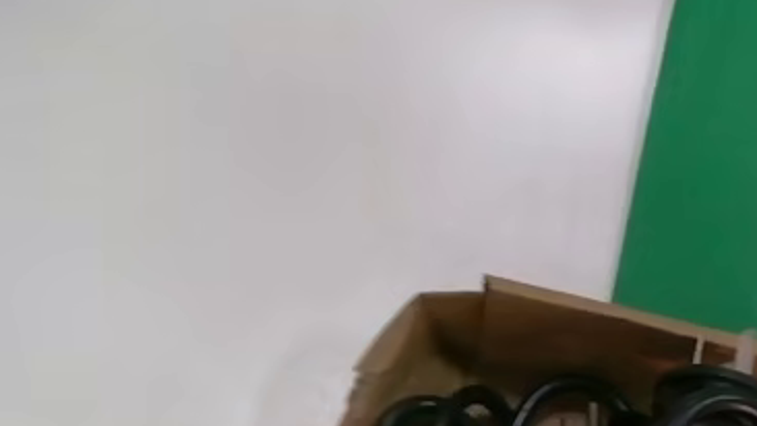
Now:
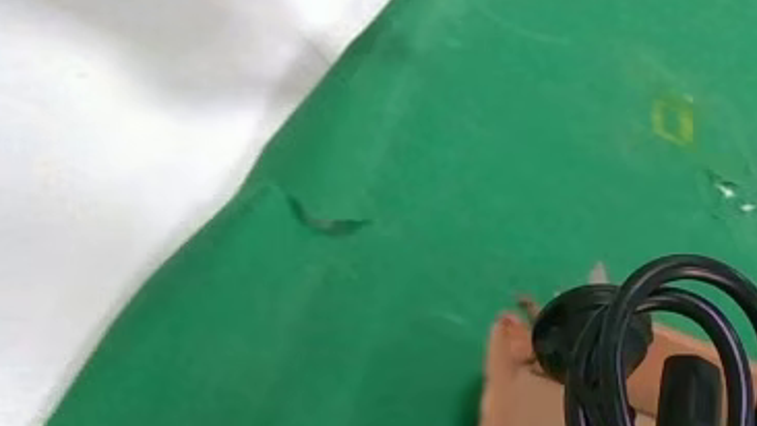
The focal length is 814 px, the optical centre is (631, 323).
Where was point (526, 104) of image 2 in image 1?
out of view
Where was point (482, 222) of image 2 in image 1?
out of view
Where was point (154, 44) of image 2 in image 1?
out of view
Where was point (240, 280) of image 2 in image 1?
out of view
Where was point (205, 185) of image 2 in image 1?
out of view
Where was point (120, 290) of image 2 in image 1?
out of view
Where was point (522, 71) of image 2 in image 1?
out of view
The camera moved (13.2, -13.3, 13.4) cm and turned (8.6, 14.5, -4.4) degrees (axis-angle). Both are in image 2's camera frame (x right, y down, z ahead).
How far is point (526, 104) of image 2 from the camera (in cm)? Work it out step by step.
Same point in image 1: out of view, so can't triangulate
Estimated depth ≈ 48.5 cm
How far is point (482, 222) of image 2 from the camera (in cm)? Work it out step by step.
Same point in image 1: out of view, so can't triangulate
Estimated depth ≈ 42.1 cm
